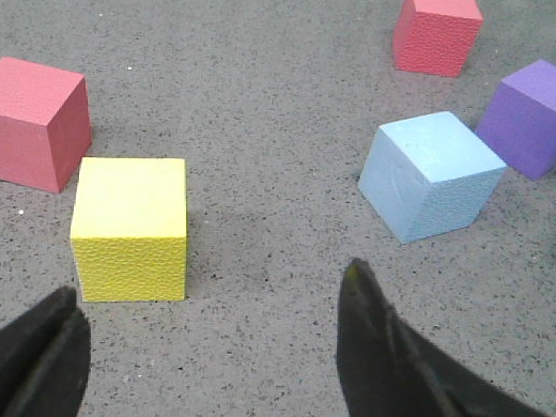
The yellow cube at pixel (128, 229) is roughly 5.9 centimetres across.
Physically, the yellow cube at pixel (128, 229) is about 8.4 centimetres in length.
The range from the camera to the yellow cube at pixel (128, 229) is 27.4 centimetres.
